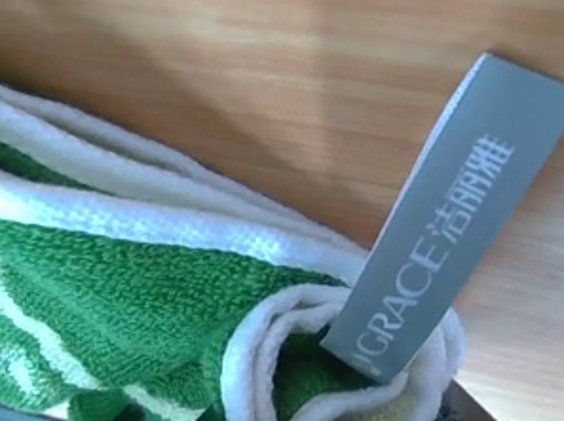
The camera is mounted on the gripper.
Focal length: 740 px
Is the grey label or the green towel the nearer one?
grey label
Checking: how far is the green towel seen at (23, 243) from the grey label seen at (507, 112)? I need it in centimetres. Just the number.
7
